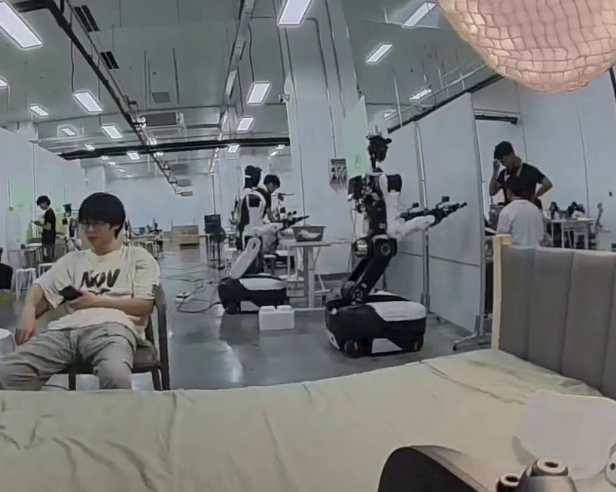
please estimate depth for the surface at (x=132, y=110)
Answer in m. Just the number. -> 7.25
please estimate depth for the surface at (x=456, y=269)
Answer in m. Just the number. -> 3.43
please estimate depth for the surface at (x=363, y=59)
Answer in m. Just the number. -> 7.39
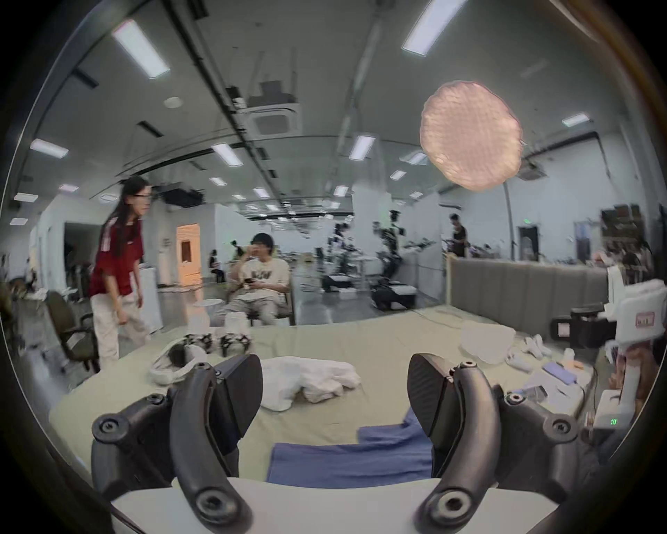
please estimate depth for the surface at (x=323, y=279)
Answer in m. Just the number. -> 4.45
please estimate depth for the surface at (x=170, y=267)
Answer in m. Just the number. -> 5.64
please estimate depth for the surface at (x=258, y=254)
Answer in m. Just the number. -> 1.84
